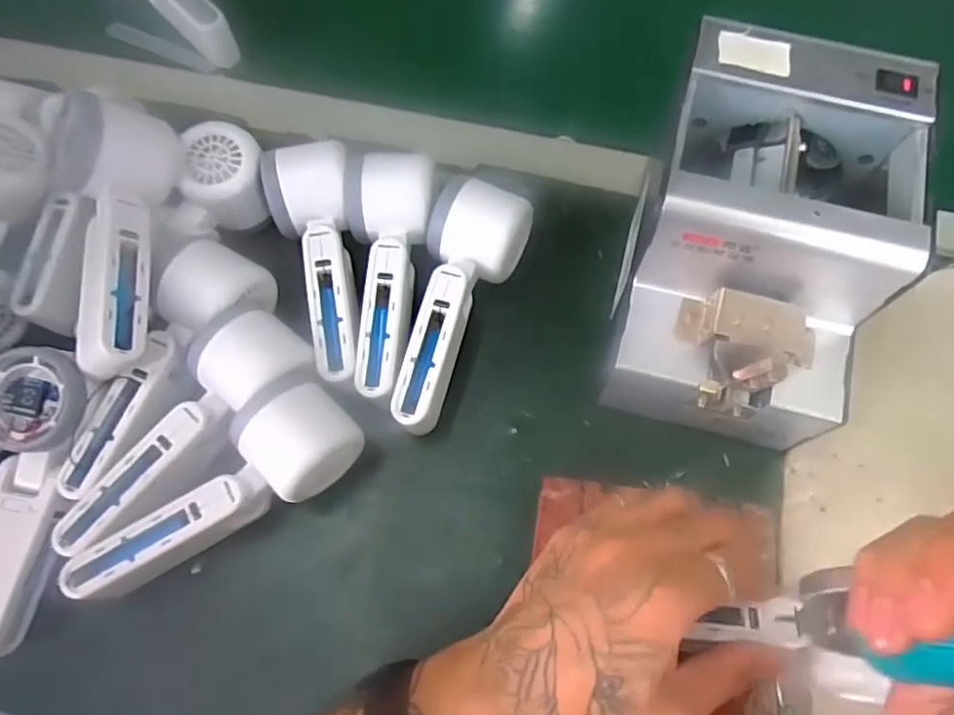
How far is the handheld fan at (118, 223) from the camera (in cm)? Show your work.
Edges: (104, 95), (104, 380)
True size ~ 16.6 cm
Size in the image = 380 - 95 = 285 px
Focal length ~ 620 px
Distance from the camera = focal length * true size / size in the image = 620 * 16.6 / 285 = 36.1 cm
